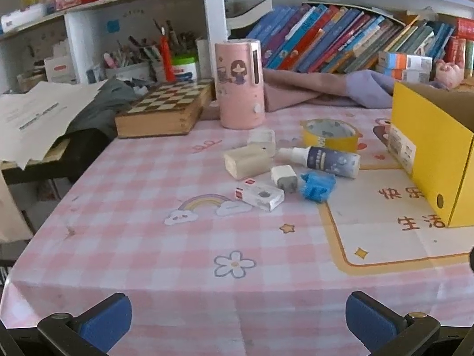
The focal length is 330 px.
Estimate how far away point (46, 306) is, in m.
0.33
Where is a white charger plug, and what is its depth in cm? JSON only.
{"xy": [284, 178], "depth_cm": 40.2}
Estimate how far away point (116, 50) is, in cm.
93.2
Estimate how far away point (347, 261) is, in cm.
30.9
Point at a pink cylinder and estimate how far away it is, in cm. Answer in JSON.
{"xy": [239, 84], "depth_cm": 54.8}
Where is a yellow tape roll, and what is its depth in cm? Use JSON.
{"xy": [329, 134], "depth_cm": 47.4}
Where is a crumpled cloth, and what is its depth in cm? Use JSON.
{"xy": [327, 87], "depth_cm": 67.3}
